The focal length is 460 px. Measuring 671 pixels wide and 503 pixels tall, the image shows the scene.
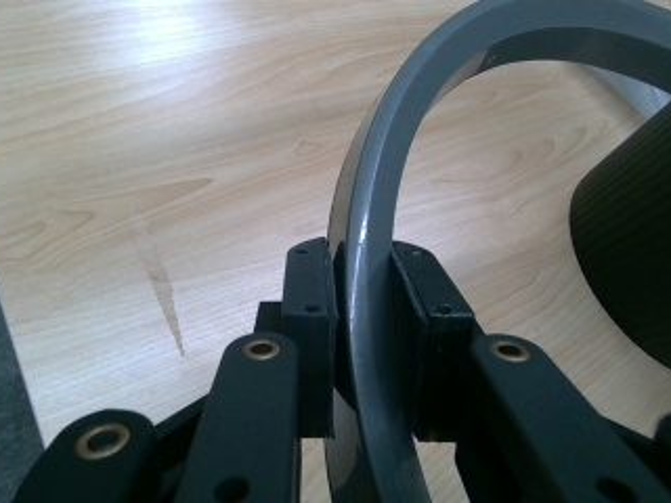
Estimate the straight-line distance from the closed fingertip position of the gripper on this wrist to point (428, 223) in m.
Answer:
0.22

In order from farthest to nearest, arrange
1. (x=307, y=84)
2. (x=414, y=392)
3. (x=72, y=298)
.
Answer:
(x=307, y=84) > (x=72, y=298) > (x=414, y=392)

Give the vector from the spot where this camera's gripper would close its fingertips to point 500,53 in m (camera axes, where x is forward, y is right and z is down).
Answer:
(0.026, 0.045, -0.068)

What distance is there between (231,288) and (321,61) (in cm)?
20.9

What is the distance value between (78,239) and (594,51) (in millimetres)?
255

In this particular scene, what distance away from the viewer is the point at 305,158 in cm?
31.7

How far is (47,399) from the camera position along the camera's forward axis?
208mm

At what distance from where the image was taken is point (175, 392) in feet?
0.74

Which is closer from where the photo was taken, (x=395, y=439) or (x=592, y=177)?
(x=395, y=439)

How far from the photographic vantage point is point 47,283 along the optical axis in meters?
0.23

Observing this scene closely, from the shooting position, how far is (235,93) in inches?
12.78

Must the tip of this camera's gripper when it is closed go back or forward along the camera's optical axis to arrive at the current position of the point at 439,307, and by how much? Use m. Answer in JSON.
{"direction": "back", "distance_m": 0.038}

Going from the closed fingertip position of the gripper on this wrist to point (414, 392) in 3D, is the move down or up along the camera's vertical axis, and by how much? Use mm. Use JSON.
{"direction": "down", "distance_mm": 17}

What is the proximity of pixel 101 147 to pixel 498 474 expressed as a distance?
0.934 feet

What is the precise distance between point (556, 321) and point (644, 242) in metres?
0.07

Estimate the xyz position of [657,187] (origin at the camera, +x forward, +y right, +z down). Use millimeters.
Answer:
(296, 204, -41)

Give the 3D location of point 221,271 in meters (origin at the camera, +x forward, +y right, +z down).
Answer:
(0.262, -0.067, 0.012)

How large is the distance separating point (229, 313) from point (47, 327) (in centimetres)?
9.1

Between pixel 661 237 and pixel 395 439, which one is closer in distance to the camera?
pixel 395 439

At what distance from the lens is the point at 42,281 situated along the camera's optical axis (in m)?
0.23

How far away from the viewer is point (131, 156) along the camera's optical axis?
0.28 m

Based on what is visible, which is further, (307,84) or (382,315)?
(307,84)

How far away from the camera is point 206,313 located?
24.9cm

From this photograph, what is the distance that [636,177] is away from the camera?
1.026ft

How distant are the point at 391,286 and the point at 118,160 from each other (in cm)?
24.0

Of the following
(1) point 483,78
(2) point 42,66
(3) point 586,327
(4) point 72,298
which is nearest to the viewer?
(4) point 72,298

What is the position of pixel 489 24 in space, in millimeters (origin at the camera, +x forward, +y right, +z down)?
(129, 43, -64)
